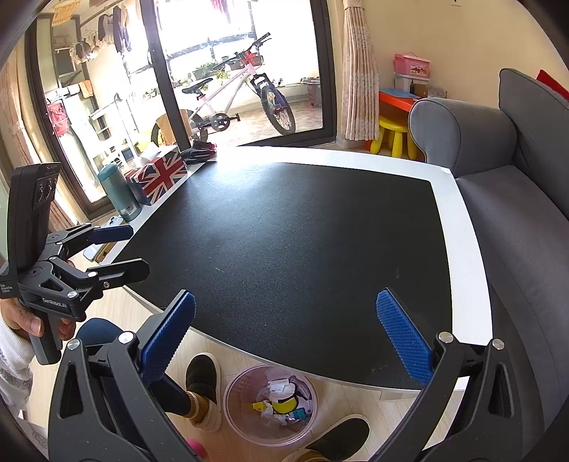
The surface at (137, 120) is at a depth of 88.6 inches.
Between the surface at (198, 367) and the white bicycle seen at (231, 94), the more distant from the lens is the white bicycle seen at (231, 94).
The collected trash seen at (281, 405) is at a depth of 18.8 inches.
